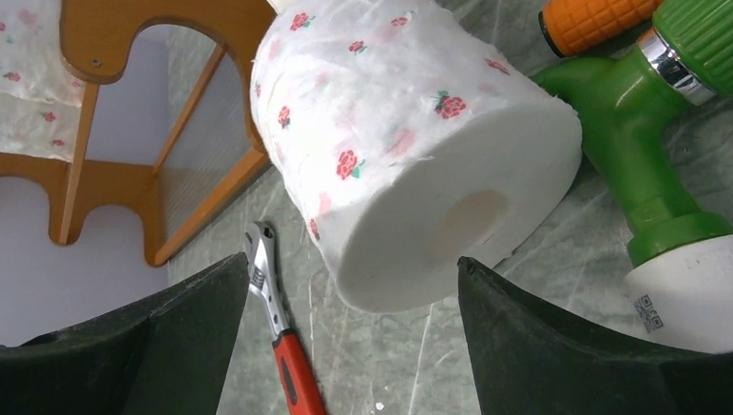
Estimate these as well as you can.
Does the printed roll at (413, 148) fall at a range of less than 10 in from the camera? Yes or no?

yes

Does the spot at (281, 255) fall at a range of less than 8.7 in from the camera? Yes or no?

no

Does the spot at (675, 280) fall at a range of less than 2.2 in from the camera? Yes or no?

no

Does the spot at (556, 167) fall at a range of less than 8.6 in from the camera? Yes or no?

yes

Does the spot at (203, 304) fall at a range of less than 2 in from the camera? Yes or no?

no

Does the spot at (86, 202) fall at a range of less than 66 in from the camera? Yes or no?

yes

